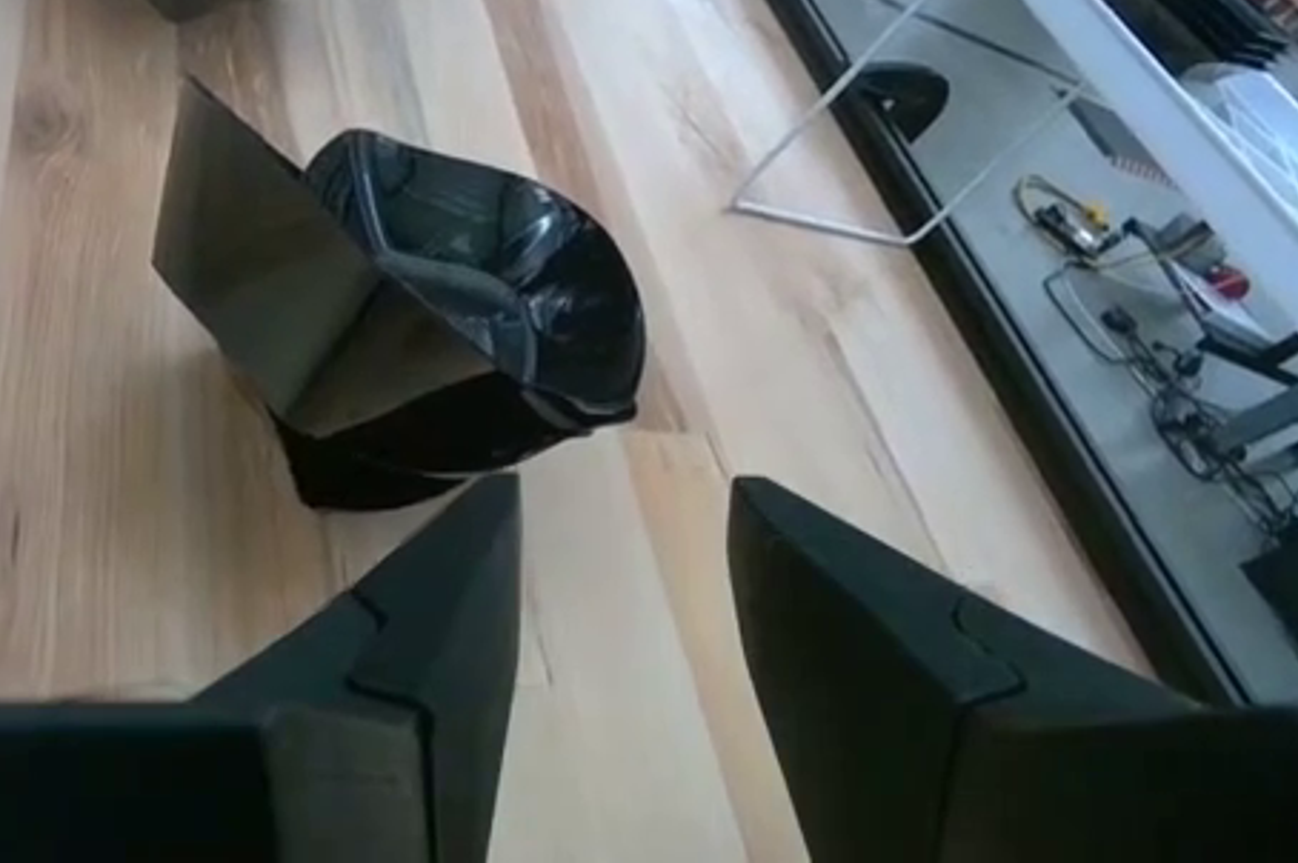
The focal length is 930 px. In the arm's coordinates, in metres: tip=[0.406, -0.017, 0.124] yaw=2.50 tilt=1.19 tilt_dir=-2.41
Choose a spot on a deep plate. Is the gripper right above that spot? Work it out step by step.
Deep plate: at (410, 324)
Going straight down, the gripper lands at: (320, 831)
Offset right in the picture ≈ -0.020 m (measured in the arm's xy plane; from this camera angle, the point appears right of the landing spot)
Offset up in the picture ≈ 0.054 m
Picture right, in the arm's axes = (cos(yaw), sin(yaw)) = (cos(2.50), sin(2.50)) = (-0.801, 0.598)
Picture up, in the arm's axes = (-sin(yaw), cos(yaw)) = (-0.598, -0.801)
Move = offset right * picture right + offset up * picture up = -0.020 * (-0.801, 0.598) + 0.054 * (-0.598, -0.801) = (-0.016, -0.055) m
New position = tip + move = (0.406, -0.017) + (-0.016, -0.055) = (0.390, -0.072) m
Length of the move = sqrt((-0.016)^2 + (-0.055)^2) = 0.057 m
Lined up (within 0.02 m)? 0.057 >= 0.02, so no
